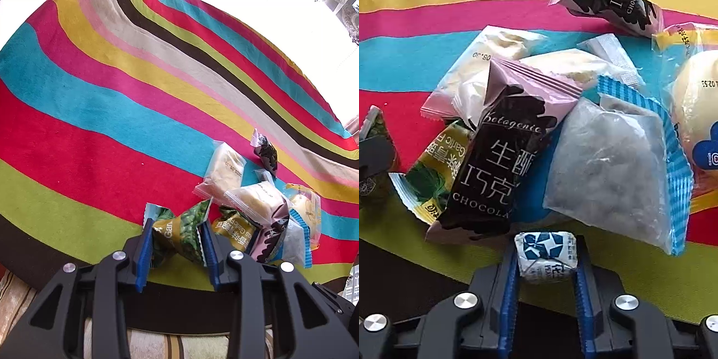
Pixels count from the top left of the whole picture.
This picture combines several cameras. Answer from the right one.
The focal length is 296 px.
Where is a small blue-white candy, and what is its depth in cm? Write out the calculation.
Pixel: (544, 254)
Edges: (517, 259), (576, 253)
Apparent span = √((576 − 517)² + (259 − 253)²) = 59 px
True span ≈ 2.1 cm
Distance from the camera = focal length × true span ÷ apparent span = 296 × 2.1 ÷ 59 = 10.5 cm
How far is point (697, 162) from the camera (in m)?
0.11
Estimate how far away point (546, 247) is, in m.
0.10
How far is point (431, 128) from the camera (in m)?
0.18
